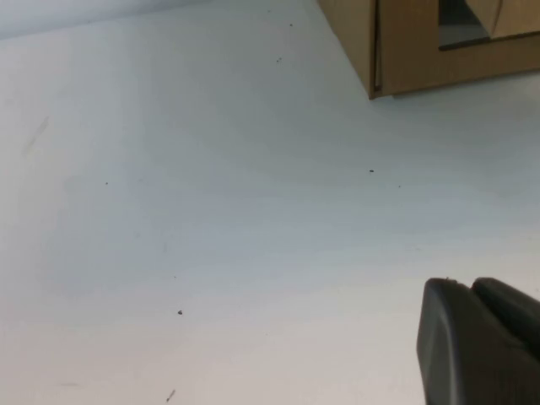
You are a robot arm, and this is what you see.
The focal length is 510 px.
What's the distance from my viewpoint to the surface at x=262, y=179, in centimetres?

Roughly 37.9 centimetres

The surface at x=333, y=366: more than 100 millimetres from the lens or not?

Yes

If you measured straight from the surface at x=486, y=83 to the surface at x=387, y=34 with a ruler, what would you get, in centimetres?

Roughly 9.8 centimetres

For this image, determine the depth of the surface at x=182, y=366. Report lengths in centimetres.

Roughly 26.8 centimetres

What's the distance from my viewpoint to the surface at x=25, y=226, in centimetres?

Roughly 38.3 centimetres

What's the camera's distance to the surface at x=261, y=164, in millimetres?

Roughly 394 millimetres

